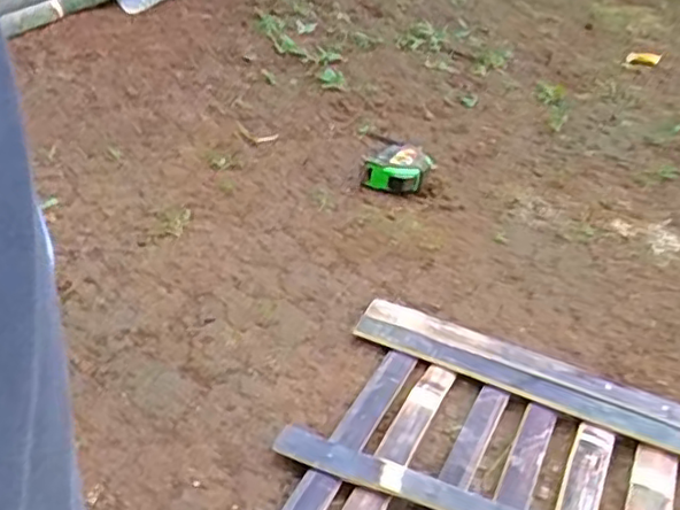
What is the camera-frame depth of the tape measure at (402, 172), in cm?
87.1
